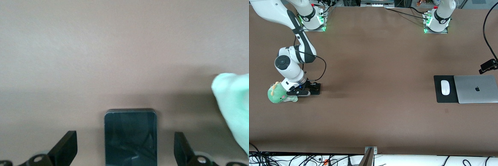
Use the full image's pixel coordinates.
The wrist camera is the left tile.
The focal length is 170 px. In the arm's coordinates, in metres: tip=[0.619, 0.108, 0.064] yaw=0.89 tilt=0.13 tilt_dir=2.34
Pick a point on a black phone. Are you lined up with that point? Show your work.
Black phone: at (130, 139)
Going straight down, the gripper lands at: (129, 119)
Error right in the picture ≈ 0.001 m
Error up in the picture ≈ -0.027 m
Picture right, in the arm's axes = (cos(yaw), sin(yaw)) = (cos(0.89), sin(0.89)) = (0.629, 0.777)
Picture up, in the arm's axes = (-sin(yaw), cos(yaw)) = (-0.777, 0.629)
Move = error right × picture right + error up × picture up = 0.001 × (0.629, 0.777) + (-0.027) × (-0.777, 0.629) = (0.022, -0.016) m
New position = tip + move = (0.619, 0.108) + (0.022, -0.016) = (0.641, 0.092) m
Length of the move = √(0.022² + (-0.016)²) = 0.027 m
Lined up (within 0.02 m)? 0.027 ≥ 0.02, so no
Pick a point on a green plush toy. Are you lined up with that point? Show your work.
Green plush toy: at (248, 113)
Going straight down, the gripper lands at: (129, 119)
Error right in the picture ≈ 0.124 m
Error up in the picture ≈ 0.019 m
Picture right, in the arm's axes = (cos(yaw), sin(yaw)) = (cos(0.89), sin(0.89)) = (0.629, 0.777)
Picture up, in the arm's axes = (-sin(yaw), cos(yaw)) = (-0.777, 0.629)
Move = error right × picture right + error up × picture up = 0.124 × (0.629, 0.777) + 0.019 × (-0.777, 0.629) = (0.063, 0.108) m
New position = tip + move = (0.619, 0.108) + (0.063, 0.108) = (0.682, 0.216) m
Length of the move = √(0.063² + 0.108²) = 0.125 m
Lined up (within 0.02 m)? 0.125 ≥ 0.02, so no
